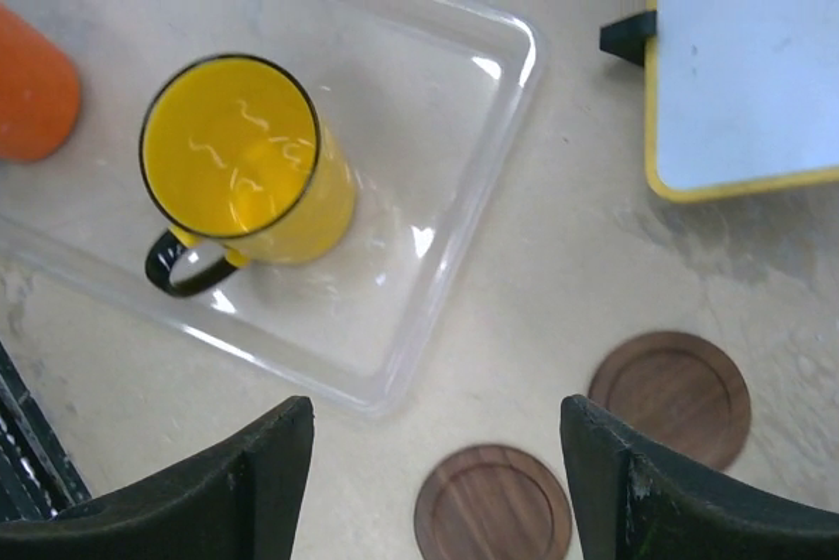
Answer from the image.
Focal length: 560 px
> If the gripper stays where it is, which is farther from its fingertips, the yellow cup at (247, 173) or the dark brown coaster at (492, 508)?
the yellow cup
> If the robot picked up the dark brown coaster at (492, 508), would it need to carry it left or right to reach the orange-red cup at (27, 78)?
left
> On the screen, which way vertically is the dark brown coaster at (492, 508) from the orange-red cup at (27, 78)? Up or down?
down
